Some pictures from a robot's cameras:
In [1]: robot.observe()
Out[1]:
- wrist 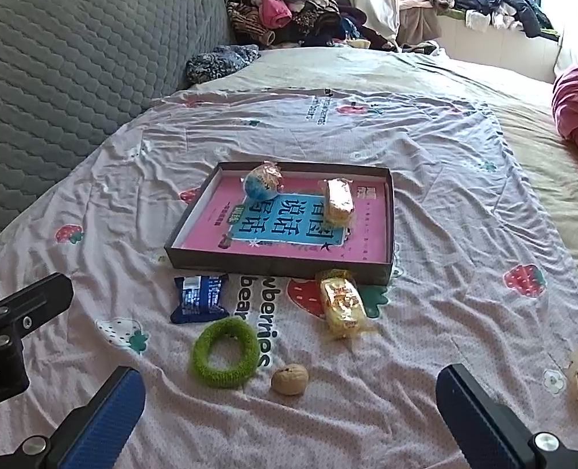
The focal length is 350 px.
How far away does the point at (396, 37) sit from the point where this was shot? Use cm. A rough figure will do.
222 cm
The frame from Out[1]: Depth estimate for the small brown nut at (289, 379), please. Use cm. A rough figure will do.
30 cm
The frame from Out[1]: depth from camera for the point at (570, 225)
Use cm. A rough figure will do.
48 cm
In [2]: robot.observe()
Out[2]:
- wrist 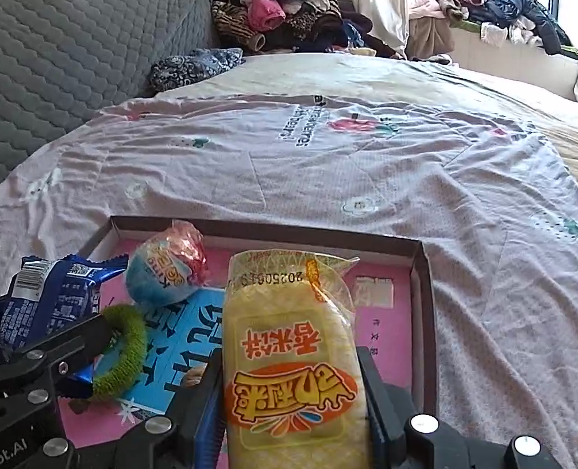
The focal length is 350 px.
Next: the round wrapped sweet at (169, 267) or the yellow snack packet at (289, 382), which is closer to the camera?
the yellow snack packet
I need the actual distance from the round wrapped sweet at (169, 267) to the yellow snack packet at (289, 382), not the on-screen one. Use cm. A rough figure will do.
19 cm
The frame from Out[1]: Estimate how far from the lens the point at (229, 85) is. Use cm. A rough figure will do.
117 cm
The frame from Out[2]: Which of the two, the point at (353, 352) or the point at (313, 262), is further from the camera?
the point at (313, 262)
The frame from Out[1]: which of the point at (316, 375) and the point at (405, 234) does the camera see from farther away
the point at (405, 234)
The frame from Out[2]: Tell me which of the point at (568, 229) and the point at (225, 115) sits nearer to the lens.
the point at (568, 229)
